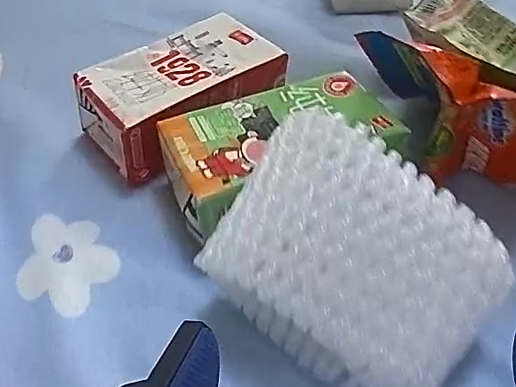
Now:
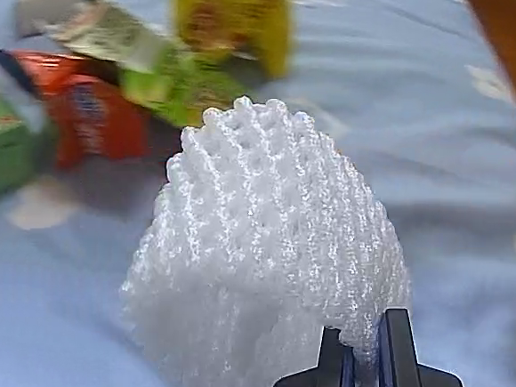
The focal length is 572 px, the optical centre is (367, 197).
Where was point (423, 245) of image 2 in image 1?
out of view
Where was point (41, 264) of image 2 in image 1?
hidden
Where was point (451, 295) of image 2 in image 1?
out of view
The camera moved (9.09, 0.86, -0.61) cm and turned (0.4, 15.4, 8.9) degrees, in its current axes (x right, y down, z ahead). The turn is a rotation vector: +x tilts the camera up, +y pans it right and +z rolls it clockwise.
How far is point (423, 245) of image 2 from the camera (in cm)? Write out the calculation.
In image 1: out of view, so can't triangulate
Depth ≈ 23.4 cm
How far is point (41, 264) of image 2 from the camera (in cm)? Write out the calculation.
In image 1: hidden, so can't triangulate
Depth ≈ 18.3 cm
